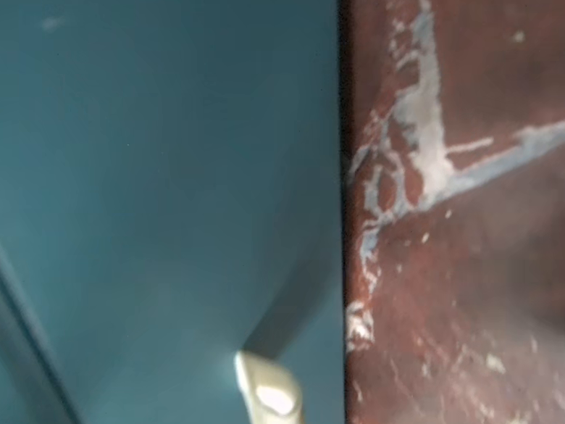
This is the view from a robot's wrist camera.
depth of the spot at (91,285): 8.9 cm
camera depth of the spot at (60,140): 7.6 cm
excess range of the spot at (340,315) relative to the spot at (114,290): 5.4 cm
depth reading for the spot at (3,150): 7.2 cm
measured depth of the spot at (329,334): 14.6 cm
the spot at (275,202) to the spot at (114,290) straight line: 3.8 cm
